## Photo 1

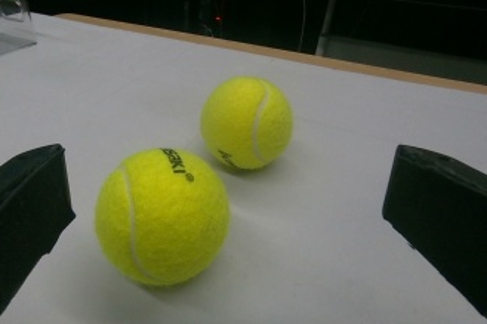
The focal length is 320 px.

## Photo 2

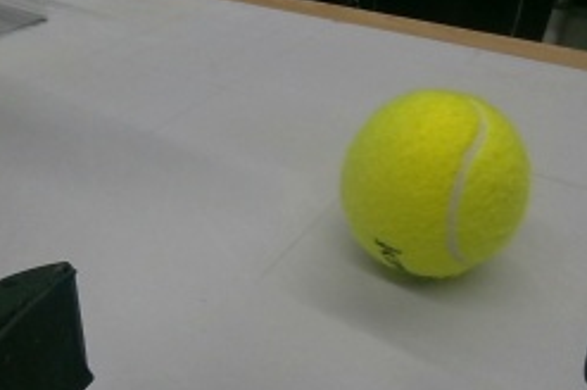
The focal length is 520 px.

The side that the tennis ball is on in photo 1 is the left.
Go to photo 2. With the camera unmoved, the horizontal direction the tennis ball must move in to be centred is left.
